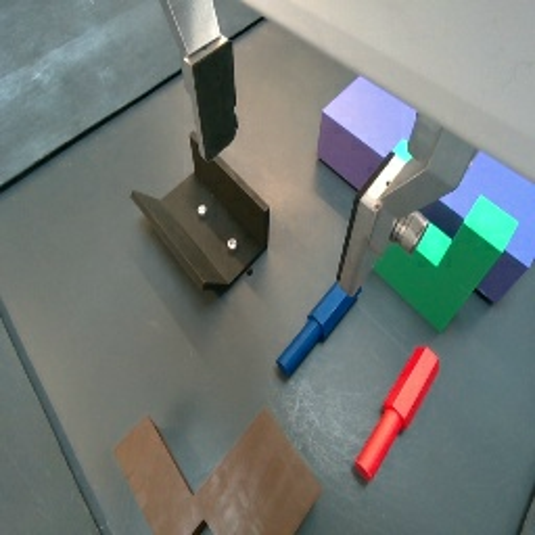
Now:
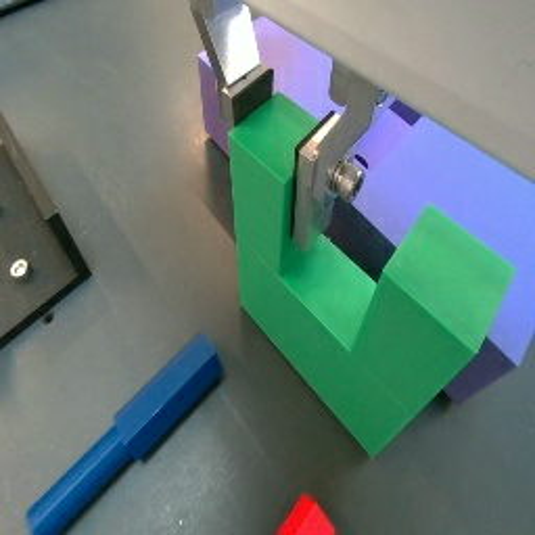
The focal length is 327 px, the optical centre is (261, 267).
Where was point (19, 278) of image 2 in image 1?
[233, 249]
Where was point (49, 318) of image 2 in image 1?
[249, 272]
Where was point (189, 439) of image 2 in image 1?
[346, 329]
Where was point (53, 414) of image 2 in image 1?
[268, 321]
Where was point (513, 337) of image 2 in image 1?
[525, 255]
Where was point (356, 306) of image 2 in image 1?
[441, 245]
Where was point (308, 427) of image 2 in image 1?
[410, 321]
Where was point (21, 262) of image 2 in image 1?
[232, 240]
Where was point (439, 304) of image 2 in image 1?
[492, 227]
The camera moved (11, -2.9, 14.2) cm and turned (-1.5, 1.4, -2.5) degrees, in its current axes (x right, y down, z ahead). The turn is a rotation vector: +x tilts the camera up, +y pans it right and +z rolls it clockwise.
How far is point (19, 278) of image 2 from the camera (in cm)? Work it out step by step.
In image 1: (233, 249)
Lens distortion: small
With the camera's turn undone = (233, 249) rotated by (1.5, -1.4, 2.5) degrees = (226, 239)
Disparity in x = 226 - 19 = 207 px
Pixels from centre = 226 - 261 = -35 px
Depth = (focal length * move right - pixels from centre * move ahead) / disparity = (327 * 11 - (-35) * 14.2) / 207 = (3597 - (-497)) / 207 = 4094 / 207 = 19.8 cm
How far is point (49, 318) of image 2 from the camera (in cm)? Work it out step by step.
In image 1: (249, 272)
Lens distortion: small, but non-square pixels can throw off triangulation
Estimated depth: about 19.9 cm
